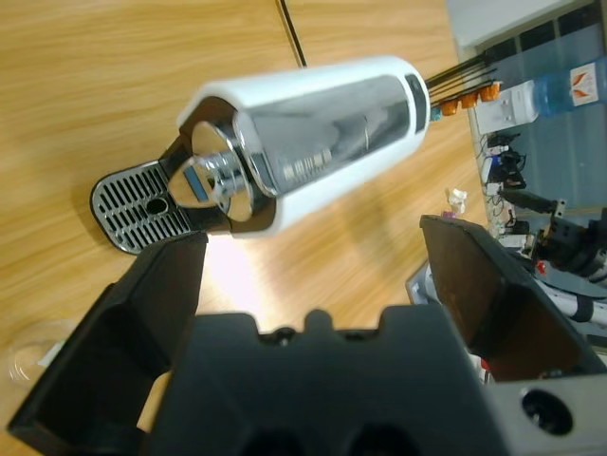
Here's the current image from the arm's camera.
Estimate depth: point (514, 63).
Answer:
173.9 centimeters
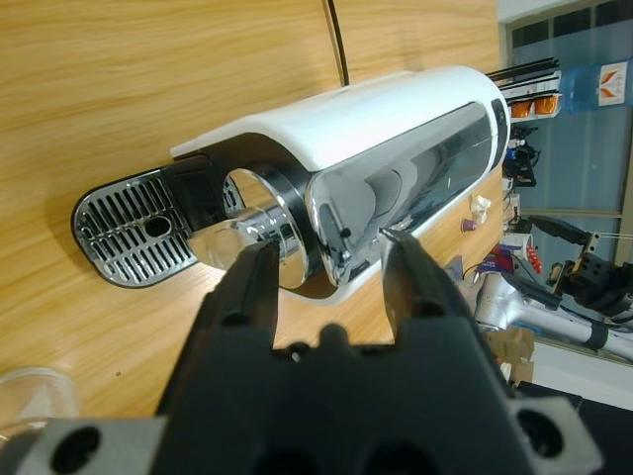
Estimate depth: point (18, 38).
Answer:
18.2 centimeters
